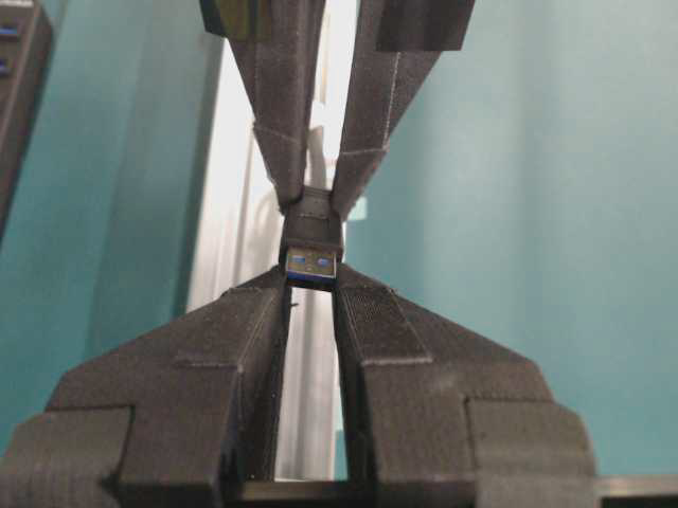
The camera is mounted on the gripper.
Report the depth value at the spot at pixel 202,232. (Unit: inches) approximately 11.1 inches
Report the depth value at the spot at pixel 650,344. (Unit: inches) approximately 11.4 inches
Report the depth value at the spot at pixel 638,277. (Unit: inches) approximately 11.9 inches
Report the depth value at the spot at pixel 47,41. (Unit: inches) approximately 12.9 inches
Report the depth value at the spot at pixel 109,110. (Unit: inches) approximately 12.6 inches
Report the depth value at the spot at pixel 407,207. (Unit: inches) approximately 12.2 inches
